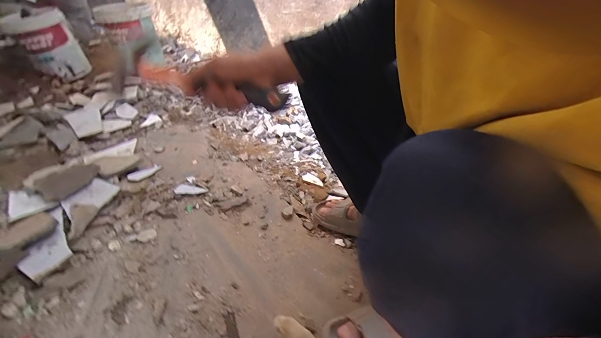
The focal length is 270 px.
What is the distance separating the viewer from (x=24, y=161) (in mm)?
936

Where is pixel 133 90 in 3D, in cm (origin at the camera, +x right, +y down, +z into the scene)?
(-81.0, -37.7, 129.3)

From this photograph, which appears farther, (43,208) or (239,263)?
(43,208)

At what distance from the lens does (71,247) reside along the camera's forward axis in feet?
1.982

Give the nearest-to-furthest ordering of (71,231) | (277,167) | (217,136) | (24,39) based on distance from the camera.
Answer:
(71,231) → (277,167) → (217,136) → (24,39)

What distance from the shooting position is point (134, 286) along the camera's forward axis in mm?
542

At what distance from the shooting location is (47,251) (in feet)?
1.893

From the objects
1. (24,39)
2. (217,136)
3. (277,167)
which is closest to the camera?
(277,167)

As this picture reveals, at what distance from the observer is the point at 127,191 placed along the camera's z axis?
71.4 cm

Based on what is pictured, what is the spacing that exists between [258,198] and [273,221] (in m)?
0.098

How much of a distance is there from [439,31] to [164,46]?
2298mm

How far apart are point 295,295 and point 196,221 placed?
1.032ft

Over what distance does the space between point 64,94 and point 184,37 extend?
96.0 cm

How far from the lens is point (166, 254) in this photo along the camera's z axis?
1.979ft

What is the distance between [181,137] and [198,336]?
703 mm

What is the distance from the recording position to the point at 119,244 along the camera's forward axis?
2.040 ft

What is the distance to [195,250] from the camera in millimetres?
611

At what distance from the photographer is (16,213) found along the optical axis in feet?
2.204

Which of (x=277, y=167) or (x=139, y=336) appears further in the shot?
(x=277, y=167)

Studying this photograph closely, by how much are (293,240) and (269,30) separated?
1.224 m

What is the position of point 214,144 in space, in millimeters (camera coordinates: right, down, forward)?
(-313, -87, 968)

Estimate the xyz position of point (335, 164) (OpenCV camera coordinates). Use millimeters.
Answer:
(75, -10, 581)

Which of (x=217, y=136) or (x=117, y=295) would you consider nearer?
(x=117, y=295)
